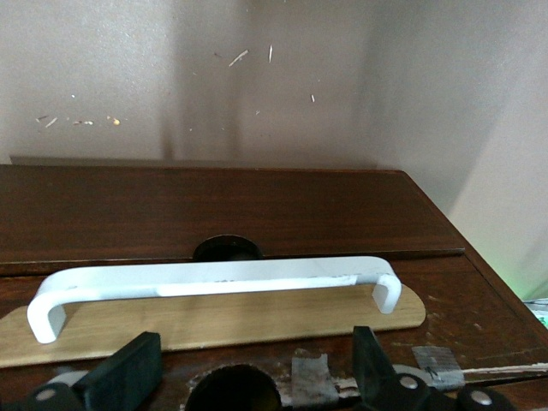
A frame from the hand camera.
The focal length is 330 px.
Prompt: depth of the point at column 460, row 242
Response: 23 centimeters

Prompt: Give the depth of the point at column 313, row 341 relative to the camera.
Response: 15 centimeters

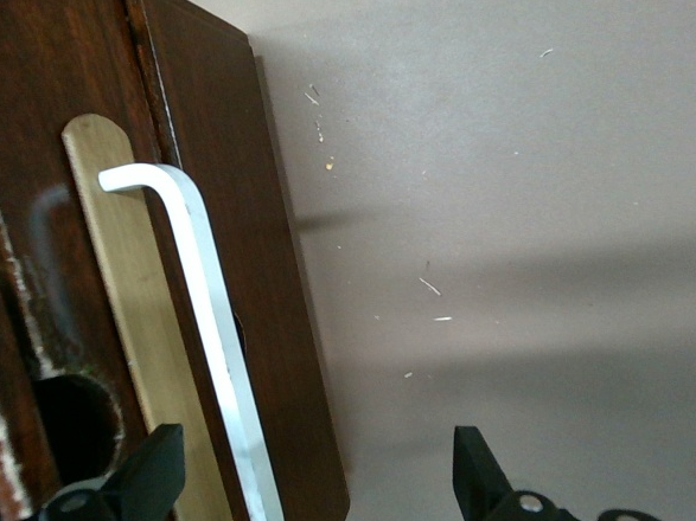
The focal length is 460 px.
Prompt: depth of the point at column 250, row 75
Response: 28 centimeters

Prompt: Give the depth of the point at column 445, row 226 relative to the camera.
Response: 29 centimeters

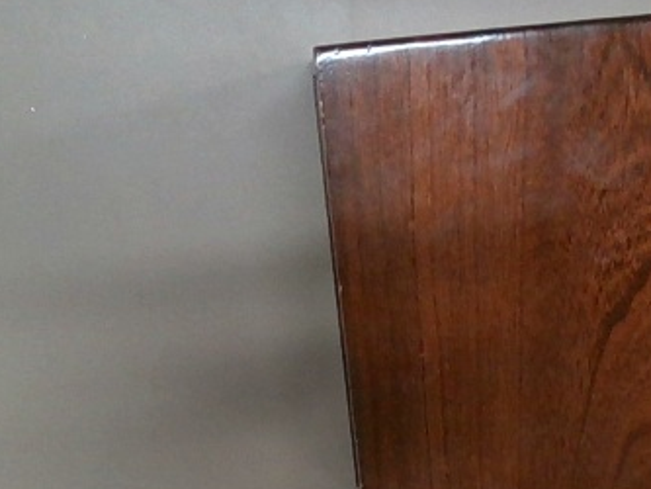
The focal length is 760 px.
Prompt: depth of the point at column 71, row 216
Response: 56 centimeters

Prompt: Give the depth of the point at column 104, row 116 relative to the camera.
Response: 55 centimeters

